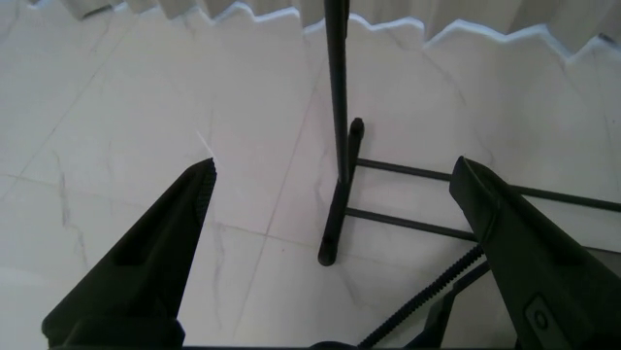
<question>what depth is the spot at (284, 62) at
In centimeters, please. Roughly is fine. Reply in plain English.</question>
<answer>104cm, roughly.</answer>
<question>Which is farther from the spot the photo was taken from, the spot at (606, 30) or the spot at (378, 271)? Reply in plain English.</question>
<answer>Farther: the spot at (606, 30)</answer>
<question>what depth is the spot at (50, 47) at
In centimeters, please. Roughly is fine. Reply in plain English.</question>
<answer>Depth: 119cm.</answer>
